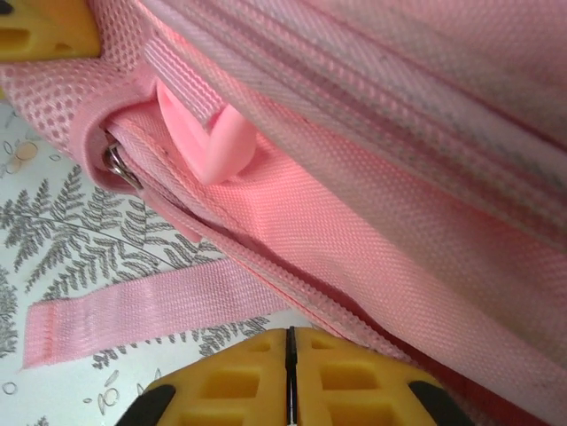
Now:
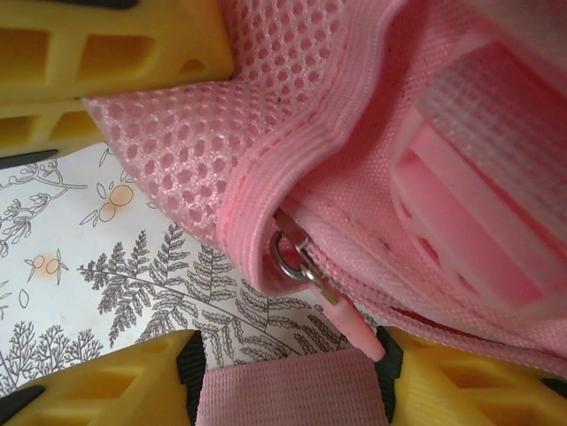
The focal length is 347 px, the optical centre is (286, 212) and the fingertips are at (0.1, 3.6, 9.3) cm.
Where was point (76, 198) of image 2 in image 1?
out of view
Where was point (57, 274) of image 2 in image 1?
out of view
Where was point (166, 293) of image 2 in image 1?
[63, 226]
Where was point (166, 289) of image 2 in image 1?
[64, 224]
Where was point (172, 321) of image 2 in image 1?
[68, 248]
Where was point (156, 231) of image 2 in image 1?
[57, 178]
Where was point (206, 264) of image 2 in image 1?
[98, 202]
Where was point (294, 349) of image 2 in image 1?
[163, 259]
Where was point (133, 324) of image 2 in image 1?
[35, 253]
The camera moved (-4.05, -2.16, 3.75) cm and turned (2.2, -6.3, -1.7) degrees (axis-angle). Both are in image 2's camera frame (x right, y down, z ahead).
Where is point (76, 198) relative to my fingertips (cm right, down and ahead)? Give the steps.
Same point in image 1: out of view, so can't triangulate
Depth by eye: about 16.9 cm
Right of the camera = (x - centre x) * depth / focal length = (76 - 286) * 16.9 / 347 = -10.2 cm
Down from the camera = (y - centre y) * depth / focal length = (198 - 212) * 16.9 / 347 = -0.7 cm
From the fingertips = (right, down, depth) - fingertips = (-10.2, -0.7, 16.9) - (0.1, 3.6, 9.3) = (-10.3, -4.3, 7.6) cm
Between the fingers? no
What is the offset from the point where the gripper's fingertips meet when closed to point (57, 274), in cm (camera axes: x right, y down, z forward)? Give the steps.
Same point in image 1: out of view, so can't triangulate
Depth by eye: about 15.3 cm
Right of the camera = (x - centre x) * depth / focal length = (57 - 286) * 15.3 / 347 = -10.1 cm
Down from the camera = (y - centre y) * depth / focal length = (274 - 212) * 15.3 / 347 = 2.7 cm
From the fingertips = (right, down, depth) - fingertips = (-10.1, 2.7, 15.3) - (0.1, 3.6, 9.3) = (-10.2, -0.9, 6.0) cm
Between the fingers? no
